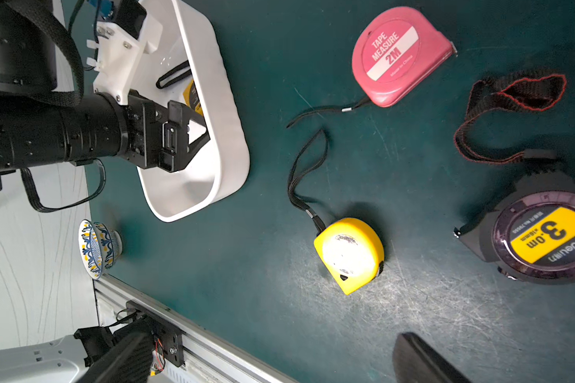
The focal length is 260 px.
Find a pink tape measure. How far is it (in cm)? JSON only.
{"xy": [401, 49], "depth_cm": 19.9}
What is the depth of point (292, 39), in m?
0.276
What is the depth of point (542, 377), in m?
0.188
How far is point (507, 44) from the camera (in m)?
0.179
